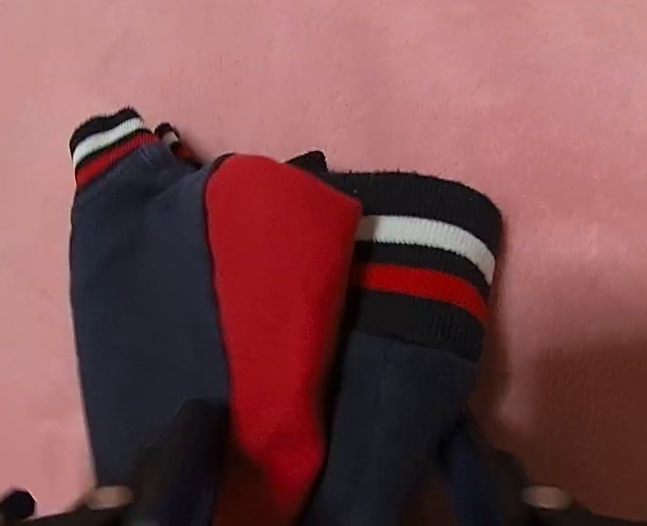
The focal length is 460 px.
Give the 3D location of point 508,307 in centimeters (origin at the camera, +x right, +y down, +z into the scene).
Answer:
(5.6, 1.3, 12.9)

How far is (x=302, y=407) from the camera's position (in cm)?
10.8

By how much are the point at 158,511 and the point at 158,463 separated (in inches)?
0.61

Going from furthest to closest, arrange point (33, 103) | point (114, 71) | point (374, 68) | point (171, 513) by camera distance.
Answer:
point (33, 103), point (114, 71), point (374, 68), point (171, 513)

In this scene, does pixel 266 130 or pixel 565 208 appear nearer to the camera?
pixel 565 208

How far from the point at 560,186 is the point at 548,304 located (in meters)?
0.04

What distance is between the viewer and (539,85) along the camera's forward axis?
12.5cm

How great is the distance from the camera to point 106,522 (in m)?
0.06

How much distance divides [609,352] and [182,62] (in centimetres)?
23.4

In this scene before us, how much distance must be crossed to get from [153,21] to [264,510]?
26.9 cm

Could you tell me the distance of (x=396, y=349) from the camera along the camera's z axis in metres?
0.11

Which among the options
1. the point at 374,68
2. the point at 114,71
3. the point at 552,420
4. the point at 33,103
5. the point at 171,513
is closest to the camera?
the point at 171,513

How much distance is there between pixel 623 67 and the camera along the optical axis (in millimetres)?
109

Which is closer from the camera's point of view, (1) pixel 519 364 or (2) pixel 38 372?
(1) pixel 519 364

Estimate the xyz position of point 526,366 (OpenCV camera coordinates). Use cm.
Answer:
(6.0, 3.0, 12.5)

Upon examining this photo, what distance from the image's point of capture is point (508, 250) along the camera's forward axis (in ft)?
0.43

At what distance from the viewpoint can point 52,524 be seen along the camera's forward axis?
0.201 ft

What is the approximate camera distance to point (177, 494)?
75 mm

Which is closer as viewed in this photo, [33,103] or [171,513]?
[171,513]

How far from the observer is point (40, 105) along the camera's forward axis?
1.079 feet

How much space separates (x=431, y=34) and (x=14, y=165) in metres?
0.39

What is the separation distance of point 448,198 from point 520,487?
2.96 inches

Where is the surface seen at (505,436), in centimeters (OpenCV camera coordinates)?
(5.6, 5.3, 12.6)
